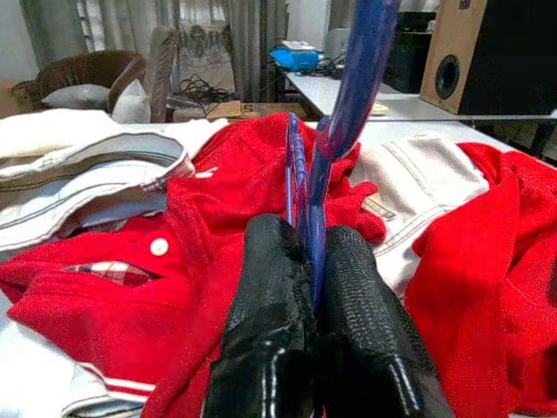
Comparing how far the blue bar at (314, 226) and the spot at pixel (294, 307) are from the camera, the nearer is the spot at pixel (294, 307).
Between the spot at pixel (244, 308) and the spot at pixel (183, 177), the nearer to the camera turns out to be the spot at pixel (244, 308).
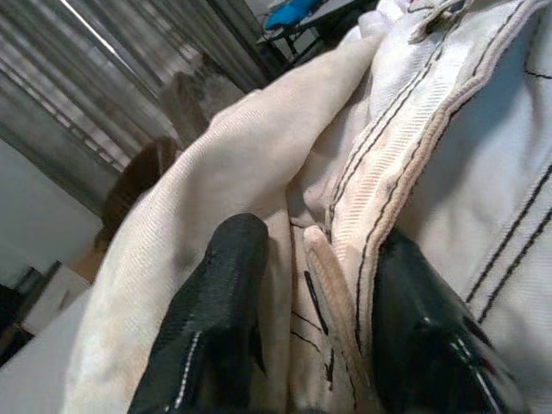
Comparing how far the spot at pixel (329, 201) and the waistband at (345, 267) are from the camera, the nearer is the waistband at (345, 267).
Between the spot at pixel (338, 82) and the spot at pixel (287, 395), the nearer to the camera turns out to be the spot at pixel (287, 395).
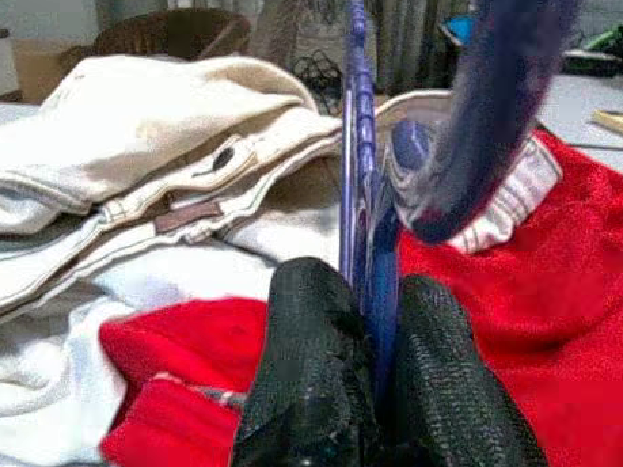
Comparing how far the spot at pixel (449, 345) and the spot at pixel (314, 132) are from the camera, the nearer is the spot at pixel (449, 345).
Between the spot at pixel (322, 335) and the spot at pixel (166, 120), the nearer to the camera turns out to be the spot at pixel (322, 335).
